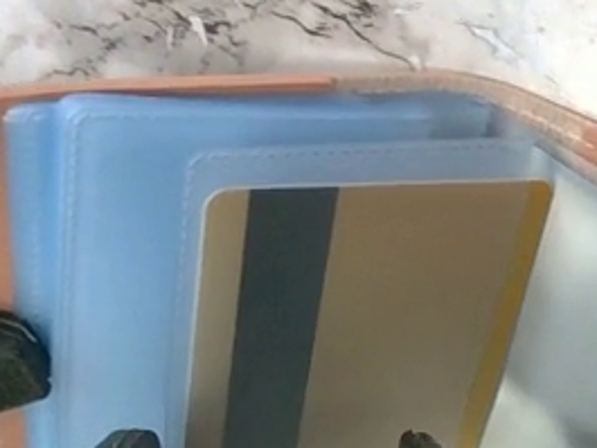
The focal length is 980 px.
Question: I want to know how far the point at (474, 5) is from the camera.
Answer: 154 mm

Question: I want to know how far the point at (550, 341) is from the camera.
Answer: 148 mm

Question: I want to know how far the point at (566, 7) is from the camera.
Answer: 143 mm

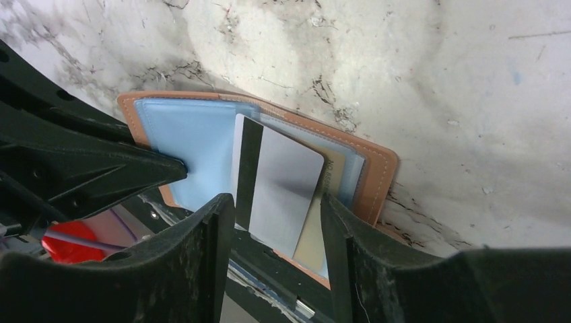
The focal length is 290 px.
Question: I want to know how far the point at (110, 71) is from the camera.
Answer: 257 mm

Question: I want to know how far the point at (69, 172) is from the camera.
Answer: 175 mm

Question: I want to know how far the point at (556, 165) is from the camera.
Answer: 91 mm

